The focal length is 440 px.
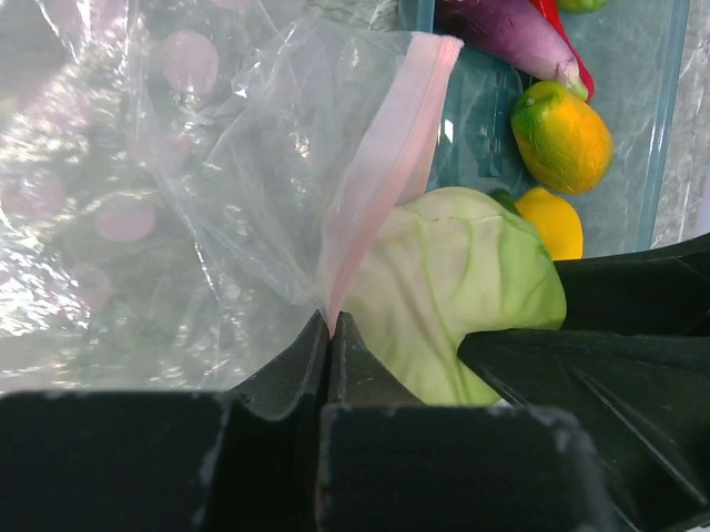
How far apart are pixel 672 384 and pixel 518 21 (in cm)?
27.1

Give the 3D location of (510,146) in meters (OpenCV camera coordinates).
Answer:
(0.138, -0.107, 0.380)

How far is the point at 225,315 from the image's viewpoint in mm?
292

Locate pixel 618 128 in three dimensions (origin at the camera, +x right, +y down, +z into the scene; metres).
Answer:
(0.277, -0.148, 0.450)

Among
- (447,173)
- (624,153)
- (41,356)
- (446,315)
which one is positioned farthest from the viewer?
(624,153)

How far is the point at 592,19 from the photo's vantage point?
1.319 ft

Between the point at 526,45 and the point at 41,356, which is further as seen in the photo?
the point at 526,45

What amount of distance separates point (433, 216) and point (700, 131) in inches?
22.04

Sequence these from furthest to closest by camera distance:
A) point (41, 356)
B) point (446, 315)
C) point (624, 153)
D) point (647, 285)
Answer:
1. point (624, 153)
2. point (41, 356)
3. point (647, 285)
4. point (446, 315)

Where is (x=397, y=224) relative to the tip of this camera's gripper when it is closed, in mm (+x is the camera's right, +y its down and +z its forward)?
(22, -34, 12)

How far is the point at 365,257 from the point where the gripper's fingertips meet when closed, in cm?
3.0

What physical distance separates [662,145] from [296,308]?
47.4 centimetres

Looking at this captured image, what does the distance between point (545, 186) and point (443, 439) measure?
16.43 inches

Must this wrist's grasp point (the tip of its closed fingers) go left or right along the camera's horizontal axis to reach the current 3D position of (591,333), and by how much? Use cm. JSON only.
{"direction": "right", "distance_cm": 8.0}

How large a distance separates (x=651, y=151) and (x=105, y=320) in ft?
1.842

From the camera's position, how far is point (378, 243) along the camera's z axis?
0.165m

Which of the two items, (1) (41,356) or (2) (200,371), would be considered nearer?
(1) (41,356)

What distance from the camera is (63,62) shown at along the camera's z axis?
227 millimetres

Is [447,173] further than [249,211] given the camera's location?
Yes

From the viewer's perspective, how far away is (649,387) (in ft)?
0.400

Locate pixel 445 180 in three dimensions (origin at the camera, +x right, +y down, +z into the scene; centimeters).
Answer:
(7.6, -7.3, 35.7)

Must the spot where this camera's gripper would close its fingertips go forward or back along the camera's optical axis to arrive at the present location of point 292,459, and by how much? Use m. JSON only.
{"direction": "back", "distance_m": 0.097}

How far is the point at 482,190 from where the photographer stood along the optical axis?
0.377 metres

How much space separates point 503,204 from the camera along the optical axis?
12.70 inches

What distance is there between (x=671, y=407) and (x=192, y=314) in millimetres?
257

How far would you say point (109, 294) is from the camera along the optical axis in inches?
10.34

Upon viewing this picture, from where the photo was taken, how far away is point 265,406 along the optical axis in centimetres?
7.1
